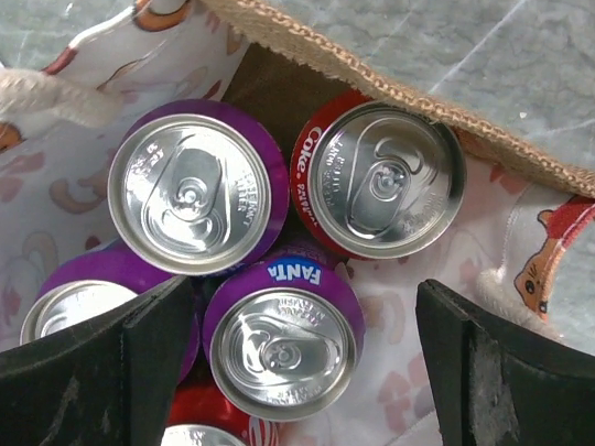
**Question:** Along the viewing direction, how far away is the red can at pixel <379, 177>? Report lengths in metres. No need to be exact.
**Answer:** 0.14

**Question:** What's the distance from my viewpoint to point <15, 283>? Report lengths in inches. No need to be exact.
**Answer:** 7

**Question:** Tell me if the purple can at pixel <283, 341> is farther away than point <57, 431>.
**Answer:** yes

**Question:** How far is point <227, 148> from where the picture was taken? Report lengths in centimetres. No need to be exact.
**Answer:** 14

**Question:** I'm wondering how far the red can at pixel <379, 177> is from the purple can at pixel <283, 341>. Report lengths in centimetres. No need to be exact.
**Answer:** 7

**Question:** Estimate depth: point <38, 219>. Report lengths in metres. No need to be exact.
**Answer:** 0.19

